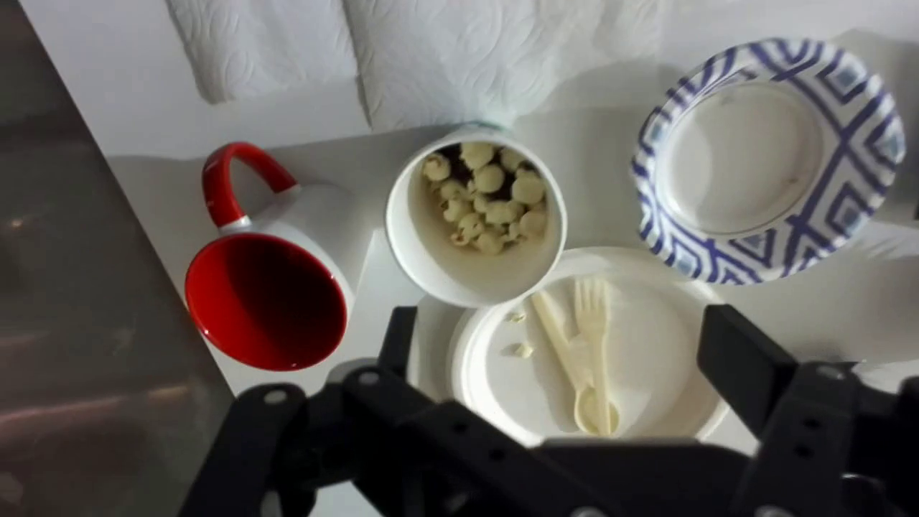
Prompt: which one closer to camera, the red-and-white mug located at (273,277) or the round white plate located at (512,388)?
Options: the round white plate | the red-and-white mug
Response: the red-and-white mug

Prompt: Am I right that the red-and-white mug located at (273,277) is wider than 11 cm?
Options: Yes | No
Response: No

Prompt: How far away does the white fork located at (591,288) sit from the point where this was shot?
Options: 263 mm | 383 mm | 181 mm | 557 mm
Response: 383 mm

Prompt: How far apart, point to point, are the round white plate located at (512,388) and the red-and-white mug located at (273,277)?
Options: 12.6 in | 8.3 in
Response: 8.3 in

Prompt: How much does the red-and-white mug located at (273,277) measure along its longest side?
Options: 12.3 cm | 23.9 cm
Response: 12.3 cm

